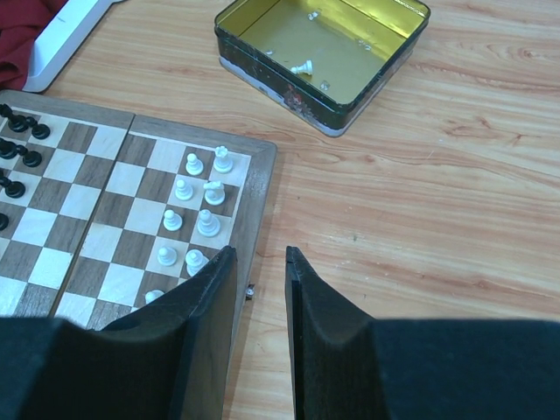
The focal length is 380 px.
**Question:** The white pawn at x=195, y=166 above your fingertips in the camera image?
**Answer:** Yes.

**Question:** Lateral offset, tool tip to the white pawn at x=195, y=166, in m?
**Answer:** To line the gripper up with the white pawn at x=195, y=166, it needs to move 0.068 metres left.

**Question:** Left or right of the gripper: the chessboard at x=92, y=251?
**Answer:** The lateral correction needed for the chessboard at x=92, y=251 is to the left.

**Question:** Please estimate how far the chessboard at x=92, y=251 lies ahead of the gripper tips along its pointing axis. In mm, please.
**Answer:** Along where the gripper points, the separation between its tips and the chessboard at x=92, y=251 is 95 millimetres.

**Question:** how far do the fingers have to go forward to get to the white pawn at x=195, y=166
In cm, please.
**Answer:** The gripper's remaining advance to be level with the white pawn at x=195, y=166 is 16.9 centimetres.

